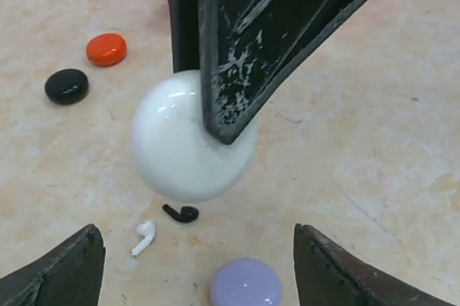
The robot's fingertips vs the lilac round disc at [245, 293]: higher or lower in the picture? Higher.
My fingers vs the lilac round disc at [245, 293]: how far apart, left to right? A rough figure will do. Right: 3 cm.
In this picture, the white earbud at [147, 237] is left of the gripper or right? Left.
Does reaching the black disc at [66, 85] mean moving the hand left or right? Left.
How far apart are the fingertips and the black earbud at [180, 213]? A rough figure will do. 21 cm.
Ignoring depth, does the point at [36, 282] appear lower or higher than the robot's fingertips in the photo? Lower.
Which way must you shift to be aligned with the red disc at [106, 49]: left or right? Left.
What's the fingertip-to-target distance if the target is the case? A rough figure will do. 3 cm.
